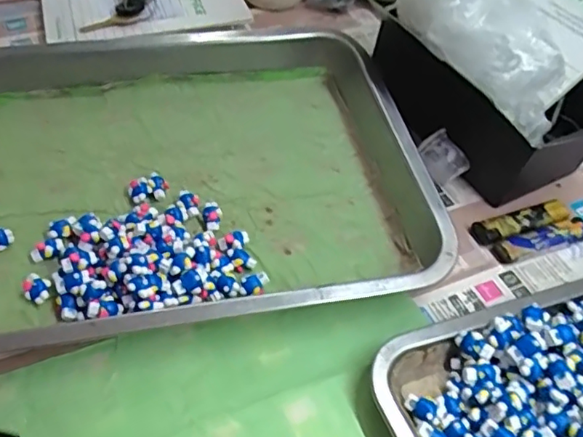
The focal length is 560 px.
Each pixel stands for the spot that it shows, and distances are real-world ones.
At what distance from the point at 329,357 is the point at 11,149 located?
30.0 centimetres

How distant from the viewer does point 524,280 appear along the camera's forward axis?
43.1cm

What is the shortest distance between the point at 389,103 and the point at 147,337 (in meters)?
0.263

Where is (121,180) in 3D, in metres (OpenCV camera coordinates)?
(-0.136, -0.030, 0.433)

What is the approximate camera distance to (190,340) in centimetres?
35.9

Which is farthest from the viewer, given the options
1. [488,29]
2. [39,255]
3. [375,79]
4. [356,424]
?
[375,79]

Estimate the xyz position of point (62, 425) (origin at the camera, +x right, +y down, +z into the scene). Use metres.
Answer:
(-0.135, 0.122, 0.315)

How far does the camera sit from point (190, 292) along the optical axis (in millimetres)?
366

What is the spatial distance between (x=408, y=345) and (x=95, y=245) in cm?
21.7

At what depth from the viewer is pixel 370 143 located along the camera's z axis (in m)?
0.460

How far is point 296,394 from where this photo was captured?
34.7cm

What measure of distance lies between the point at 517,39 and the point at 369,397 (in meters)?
0.285

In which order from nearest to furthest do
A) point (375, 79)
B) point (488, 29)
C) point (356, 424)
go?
1. point (356, 424)
2. point (488, 29)
3. point (375, 79)

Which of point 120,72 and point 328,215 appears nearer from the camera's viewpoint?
point 328,215

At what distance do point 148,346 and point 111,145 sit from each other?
182mm

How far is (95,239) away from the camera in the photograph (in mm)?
376

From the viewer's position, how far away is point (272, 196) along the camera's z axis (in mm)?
443

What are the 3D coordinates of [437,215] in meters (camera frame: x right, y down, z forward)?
(0.099, -0.002, 0.398)

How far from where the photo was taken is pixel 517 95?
1.432 feet

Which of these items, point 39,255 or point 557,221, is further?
point 557,221

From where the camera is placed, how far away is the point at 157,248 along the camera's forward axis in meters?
0.376

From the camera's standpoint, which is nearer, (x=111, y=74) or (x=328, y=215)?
(x=328, y=215)

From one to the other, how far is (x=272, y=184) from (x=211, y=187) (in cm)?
4.9
